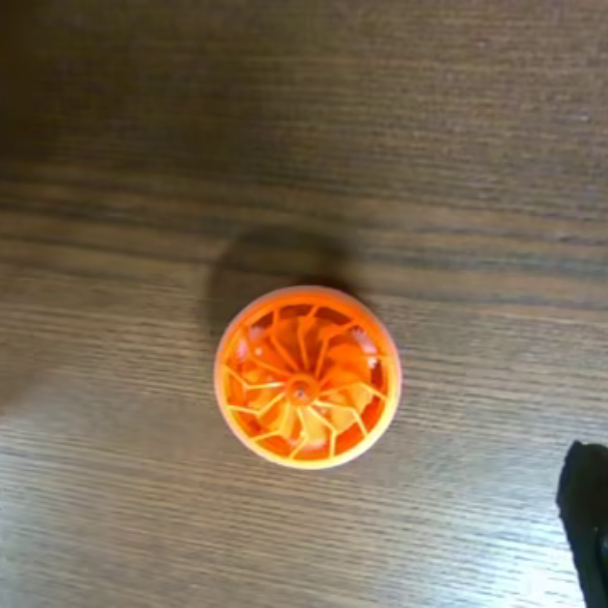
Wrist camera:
Operator: What's the minimum gripper opening that fits around the orange spoked round toy?
(A) 3.4 cm
(B) 5.1 cm
Robot: B
Operator: how far away is the orange spoked round toy from the camera in this shot
(A) 5.6 cm
(B) 9.2 cm
(C) 24.2 cm
(D) 14.9 cm
Robot: D
